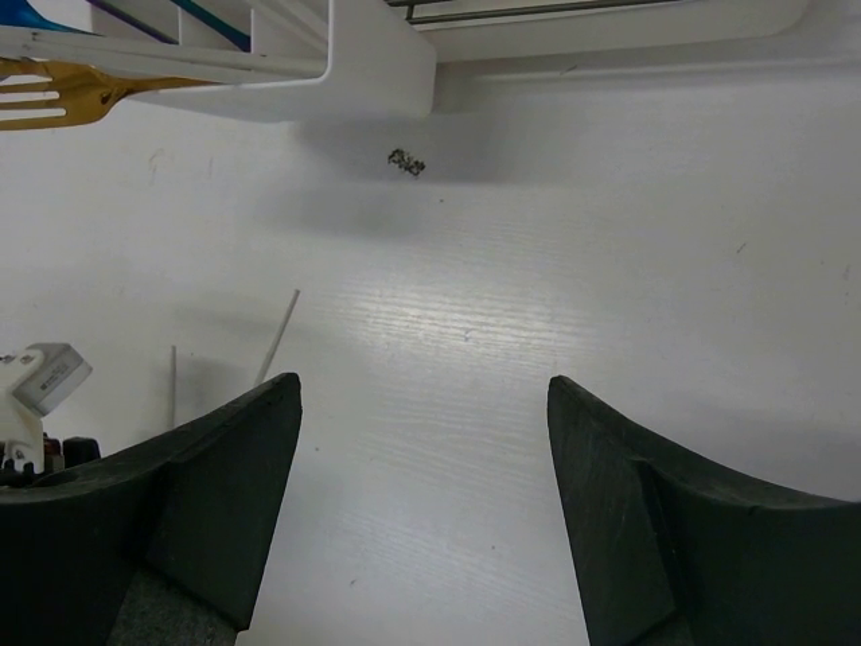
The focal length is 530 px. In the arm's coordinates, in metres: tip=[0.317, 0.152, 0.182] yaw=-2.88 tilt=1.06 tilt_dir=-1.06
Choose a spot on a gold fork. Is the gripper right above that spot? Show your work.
Gold fork: pixel (88, 93)
Where the gripper would land: (552, 389)
Error right in the picture ≈ -0.166 m
Error up in the picture ≈ 0.129 m
Picture right, in the arm's axes = (cos(yaw), sin(yaw)) = (cos(-2.88), sin(-2.88)) = (-0.966, -0.259)
Picture up, in the arm's axes = (-sin(yaw), cos(yaw)) = (0.259, -0.966)
Move = error right * picture right + error up * picture up = -0.166 * (-0.966, -0.259) + 0.129 * (0.259, -0.966) = (0.194, -0.082) m
Target = tip + move = (0.317, 0.152) + (0.194, -0.082) = (0.511, 0.070) m
Length of the move = sqrt(0.194^2 + (-0.082)^2) = 0.211 m
Lined up (within 0.02 m)? 0.211 >= 0.02, so no
